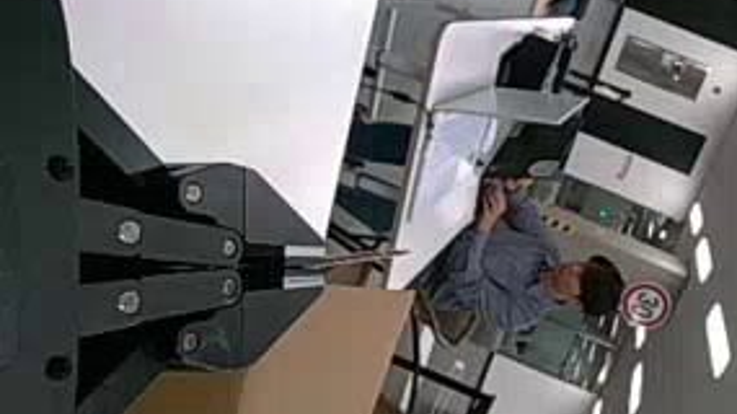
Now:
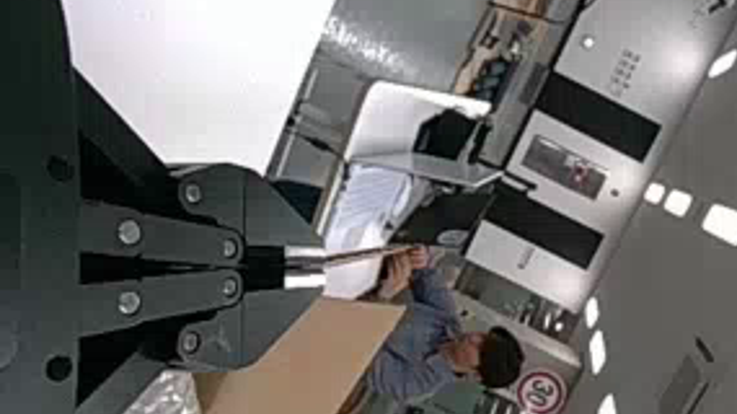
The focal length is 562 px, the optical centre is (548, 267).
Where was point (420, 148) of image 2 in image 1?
[502, 82]
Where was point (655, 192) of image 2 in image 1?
out of view
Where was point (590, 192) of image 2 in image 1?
[690, 92]
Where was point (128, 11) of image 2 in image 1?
[183, 40]
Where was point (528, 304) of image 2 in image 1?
[631, 213]
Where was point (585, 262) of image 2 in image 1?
[688, 167]
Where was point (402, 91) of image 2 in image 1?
[478, 26]
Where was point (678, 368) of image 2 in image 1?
out of view
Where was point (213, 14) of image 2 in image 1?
[265, 18]
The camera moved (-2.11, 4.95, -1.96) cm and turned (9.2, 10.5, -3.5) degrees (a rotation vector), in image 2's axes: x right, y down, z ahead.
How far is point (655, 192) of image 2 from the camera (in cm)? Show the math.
In image 1: out of view, so can't triangulate
Depth ≈ 952.1 cm
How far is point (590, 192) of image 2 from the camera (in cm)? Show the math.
In image 1: (690, 92)
Lens distortion: small
With the camera's turn undone = (690, 92) rotated by (-9.2, -10.5, 3.5) degrees = (588, 196)
Shift in y = 196 - 192 = 4 px, too small to triangulate
Depth ≈ 1042.6 cm
